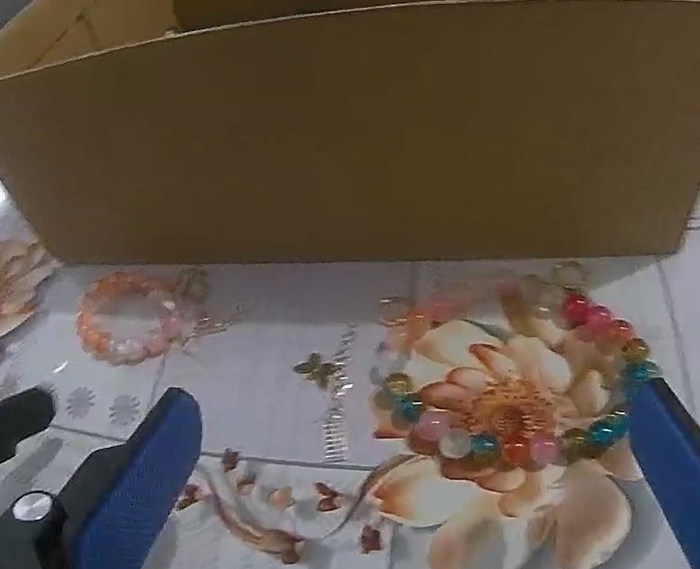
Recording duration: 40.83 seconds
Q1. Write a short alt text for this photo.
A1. Beaded jewellery and a hair clip-like item lie in front of a cardboard box, with blue gripper jaws in the foreground.

Q2. How far off is the open brown cardboard box at (361, 125) from whoever took this picture?
A2. 17.1 cm.

Q3. Depth of the surface at (85, 21) minus depth of the surface at (612, 229)?
A3. About 7.7 cm.

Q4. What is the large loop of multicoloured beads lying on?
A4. It is lying on a pale surface printed with flowers.

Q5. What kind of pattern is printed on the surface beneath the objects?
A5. A floral pattern

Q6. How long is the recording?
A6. The recording is 40.83 seconds long.

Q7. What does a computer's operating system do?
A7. It manages the computer's hardware and lets other programs run on it.

